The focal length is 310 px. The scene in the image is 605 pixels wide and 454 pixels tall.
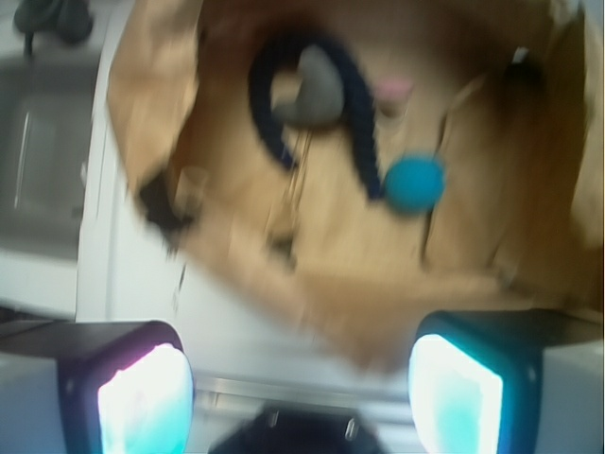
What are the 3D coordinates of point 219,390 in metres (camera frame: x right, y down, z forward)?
(-0.055, 0.128, 0.247)

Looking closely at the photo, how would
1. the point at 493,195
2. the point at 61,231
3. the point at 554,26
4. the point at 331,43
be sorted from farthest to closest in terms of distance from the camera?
1. the point at 61,231
2. the point at 493,195
3. the point at 331,43
4. the point at 554,26

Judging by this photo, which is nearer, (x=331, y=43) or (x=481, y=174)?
(x=331, y=43)

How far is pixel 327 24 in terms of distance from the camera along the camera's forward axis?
8.83 inches

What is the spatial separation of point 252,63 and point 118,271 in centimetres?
19.3

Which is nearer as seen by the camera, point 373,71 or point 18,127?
point 373,71

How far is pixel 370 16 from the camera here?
0.217 m

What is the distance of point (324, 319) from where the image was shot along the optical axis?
117mm

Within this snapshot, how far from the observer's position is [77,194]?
289mm

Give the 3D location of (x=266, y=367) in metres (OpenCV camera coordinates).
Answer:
(-0.017, 0.108, 0.246)

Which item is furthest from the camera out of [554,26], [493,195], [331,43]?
[493,195]

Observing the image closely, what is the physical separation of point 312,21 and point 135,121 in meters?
0.164

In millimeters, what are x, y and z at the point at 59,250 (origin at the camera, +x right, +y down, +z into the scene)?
(-212, 17, 277)

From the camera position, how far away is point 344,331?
4.55 inches

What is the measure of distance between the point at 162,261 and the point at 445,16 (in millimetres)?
278

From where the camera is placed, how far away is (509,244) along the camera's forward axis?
223mm

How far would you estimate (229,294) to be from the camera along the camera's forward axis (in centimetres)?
24.7

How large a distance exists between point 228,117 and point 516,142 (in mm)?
221

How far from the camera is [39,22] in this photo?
9.34 inches

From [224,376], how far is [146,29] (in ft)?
0.778

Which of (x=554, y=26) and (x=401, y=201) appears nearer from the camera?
(x=554, y=26)

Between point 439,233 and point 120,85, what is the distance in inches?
8.93

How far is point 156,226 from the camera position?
0.443 ft
